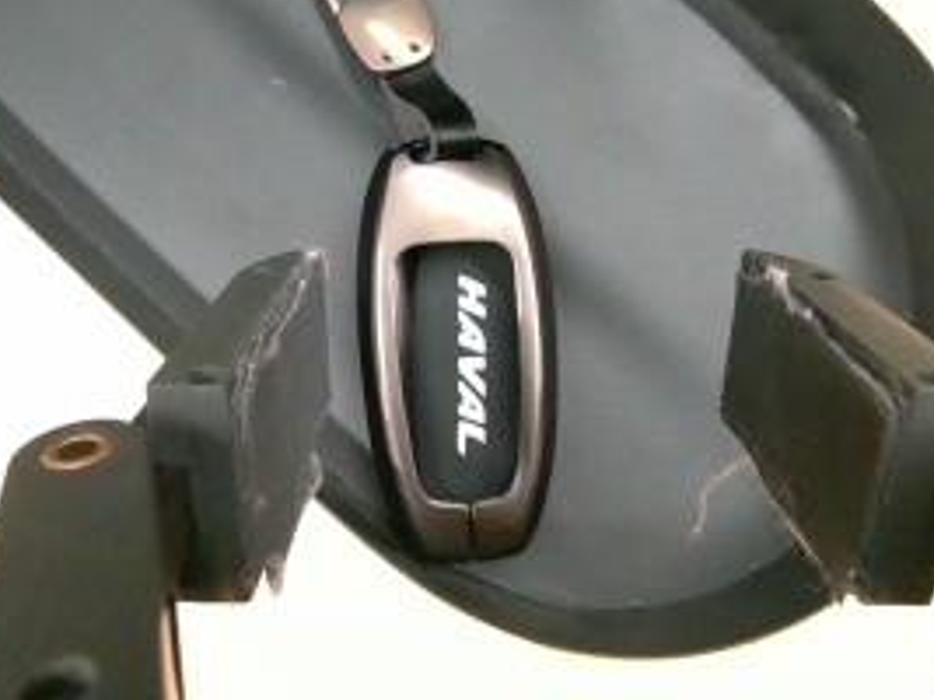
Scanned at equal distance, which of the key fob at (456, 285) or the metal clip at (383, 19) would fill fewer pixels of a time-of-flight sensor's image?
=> the metal clip
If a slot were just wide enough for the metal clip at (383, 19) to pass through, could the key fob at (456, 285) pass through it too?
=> no
